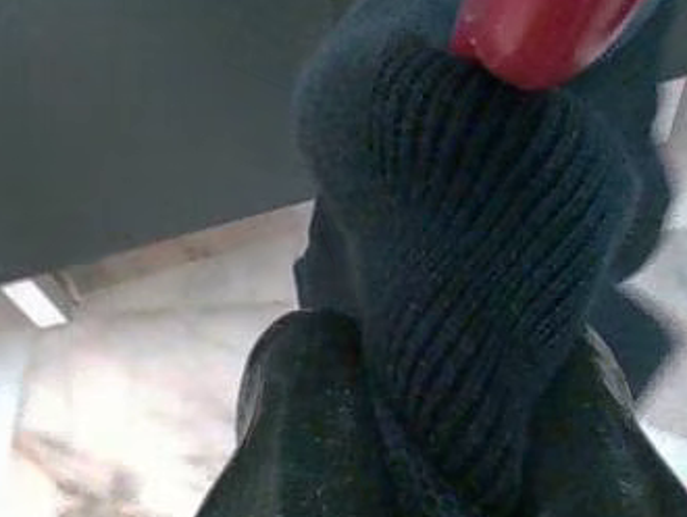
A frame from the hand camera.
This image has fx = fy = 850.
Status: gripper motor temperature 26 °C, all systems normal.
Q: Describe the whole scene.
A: A dark, ribbed knit item is bunched up between two black gripper fingers. A glossy red object touches it at the top, and a dark grey panel fills the upper left. Below is a pale, brightly lit surface with brownish marks.
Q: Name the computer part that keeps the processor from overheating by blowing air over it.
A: The cooling fan.
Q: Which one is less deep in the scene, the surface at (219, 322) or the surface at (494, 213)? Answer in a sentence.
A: The nearer one is the surface at (494, 213).
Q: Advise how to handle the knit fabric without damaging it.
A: Grip gently, avoid snagging or stretching.
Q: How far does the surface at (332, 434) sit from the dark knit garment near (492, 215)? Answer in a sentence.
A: The distance is about 2.0 cm.
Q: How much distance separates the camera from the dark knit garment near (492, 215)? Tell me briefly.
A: Close to 6.4 cm.
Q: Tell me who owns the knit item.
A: The photo doesn't show who owns it, so I can't tell.
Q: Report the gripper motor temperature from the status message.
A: The gripper motor temperature is 26 °C.
